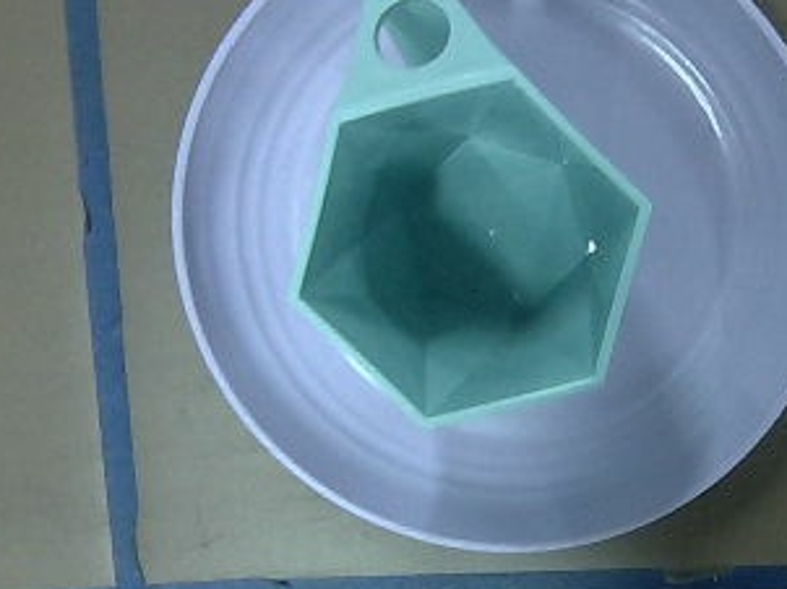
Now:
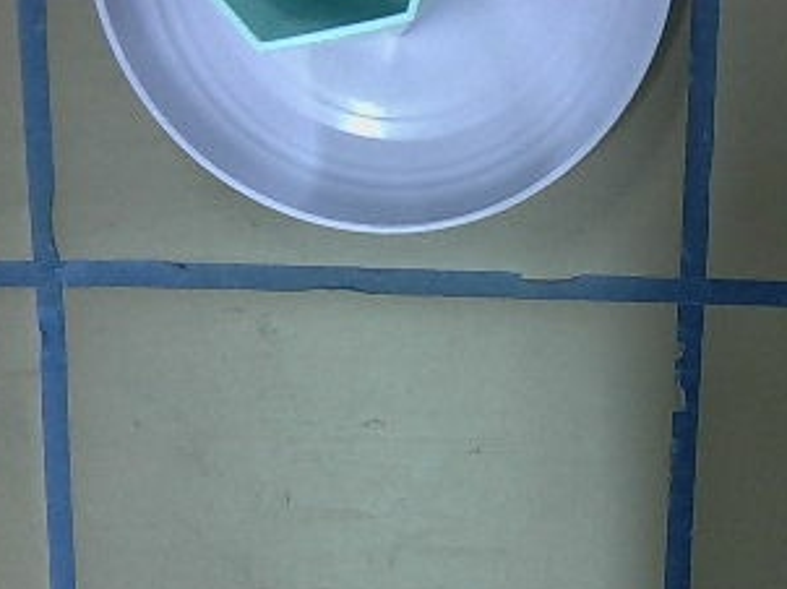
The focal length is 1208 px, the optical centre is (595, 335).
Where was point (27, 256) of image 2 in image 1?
[109, 583]
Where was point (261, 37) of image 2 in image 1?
[424, 411]
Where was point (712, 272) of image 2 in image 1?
out of view
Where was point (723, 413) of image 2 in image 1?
out of view
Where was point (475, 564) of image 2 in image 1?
out of view
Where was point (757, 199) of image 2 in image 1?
out of view
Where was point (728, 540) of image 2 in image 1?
out of view
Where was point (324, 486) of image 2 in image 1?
out of view
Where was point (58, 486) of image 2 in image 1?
out of view
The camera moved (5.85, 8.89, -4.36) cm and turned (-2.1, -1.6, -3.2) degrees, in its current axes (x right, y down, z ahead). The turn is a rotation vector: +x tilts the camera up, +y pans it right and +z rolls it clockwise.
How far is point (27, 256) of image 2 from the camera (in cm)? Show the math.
In image 1: (109, 583)
Lens distortion: small
Without the rotation = (109, 583) rotated by (2.1, 1.6, 3.2) degrees = (139, 509)
Disparity in y = 509 - 256 = 253 px
Pixels from centre = 509 - 335 = 174 px
Depth = (focal length * move down - pixels from centre * move ahead) / disparity = (1208 * 8.89 - 174 * (-4.36)) / 253 = (10739.12 - (-758.64)) / 253 = 11497.76 / 253 = 45.4 cm
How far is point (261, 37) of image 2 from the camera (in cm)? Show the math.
In image 1: (424, 411)
Lens distortion: small
Without the rotation = (424, 411) rotated by (2.1, 1.6, 3.2) degrees = (456, 358)
Disparity in y = 358 - 37 = 321 px
Pixels from centre = 358 - 335 = 23 px
Depth = (focal length * move down - pixels from centre * move ahead) / disparity = (1208 * 8.89 - 23 * (-4.36)) / 321 = (10739.12 - (-100.28)) / 321 = 10839.4 / 321 = 33.8 cm
